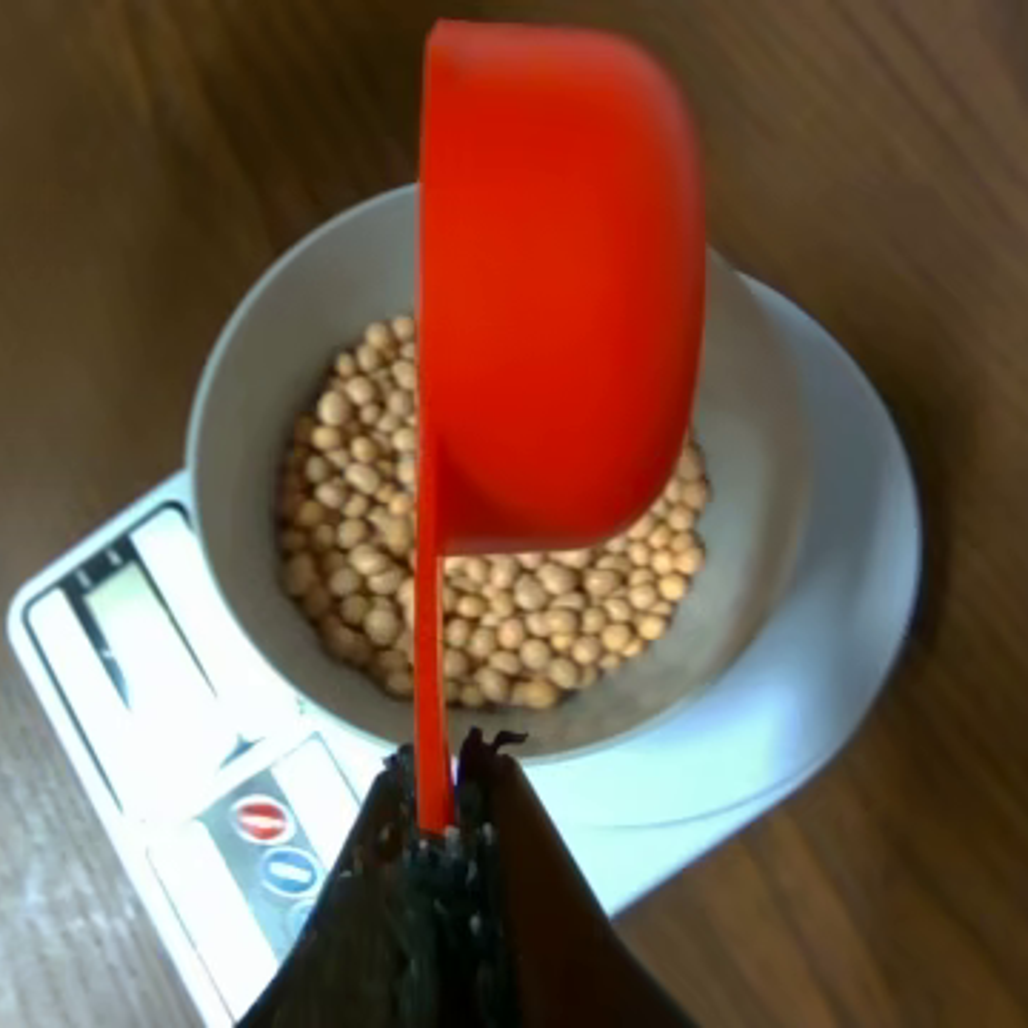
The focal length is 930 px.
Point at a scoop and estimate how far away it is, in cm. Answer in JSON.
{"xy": [561, 215], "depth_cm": 8.8}
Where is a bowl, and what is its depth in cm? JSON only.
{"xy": [338, 284], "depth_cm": 20.3}
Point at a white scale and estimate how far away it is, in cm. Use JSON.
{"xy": [224, 772], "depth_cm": 23.4}
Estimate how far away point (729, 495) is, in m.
0.203
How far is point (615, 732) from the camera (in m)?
0.170
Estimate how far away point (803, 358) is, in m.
0.222
